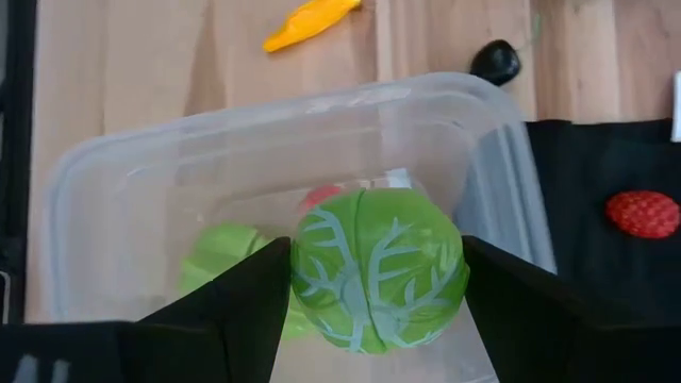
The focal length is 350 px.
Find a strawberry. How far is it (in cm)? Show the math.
Location: (642, 211)
Edge pixels: (639, 236), (646, 191)
Apparent span = sqrt((646 - 639)^2 + (236 - 191)^2) = 46 px
Actual span: about 2.2 cm
Distance from the camera = focal length * actual span / apparent span = 350 * 2.2 / 46 = 16.7 cm
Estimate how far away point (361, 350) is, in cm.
9.4
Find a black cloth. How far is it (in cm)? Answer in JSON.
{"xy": [601, 160], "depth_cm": 16.5}
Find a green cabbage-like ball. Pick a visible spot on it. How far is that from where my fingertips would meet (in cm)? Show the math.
Where the fingertips would meet: pixel (381, 250), depth: about 10.9 cm
Green cabbage-like ball: pixel (381, 267), depth: about 8.8 cm
Ahead = object depth - fingertip depth = 8.8 - 10.9 = -2.1 cm
Right of the fingertips: about -0.2 cm
Down from the fingertips: about 0.1 cm
Total distance = sqrt(ahead^2 + right^2 + down^2) = sqrt((-2.1)^2 + (-0.2)^2 + 0.1^2) = 2.1 cm
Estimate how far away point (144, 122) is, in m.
0.214
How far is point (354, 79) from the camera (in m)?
0.203
